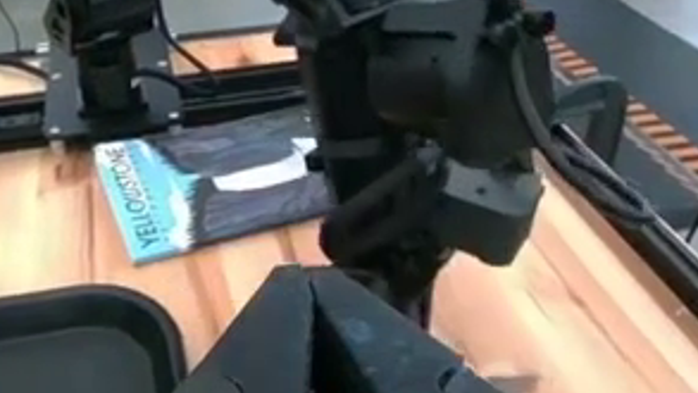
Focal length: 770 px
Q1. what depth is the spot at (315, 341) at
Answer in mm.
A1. Around 84 millimeters.

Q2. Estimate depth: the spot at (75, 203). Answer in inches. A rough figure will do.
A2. Around 24 inches.

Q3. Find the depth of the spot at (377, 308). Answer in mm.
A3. Around 93 millimeters.

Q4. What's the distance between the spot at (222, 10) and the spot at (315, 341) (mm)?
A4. Around 3055 millimeters.

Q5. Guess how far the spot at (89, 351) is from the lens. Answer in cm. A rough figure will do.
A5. Around 49 centimeters.

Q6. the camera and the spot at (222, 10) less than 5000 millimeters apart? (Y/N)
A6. Y.

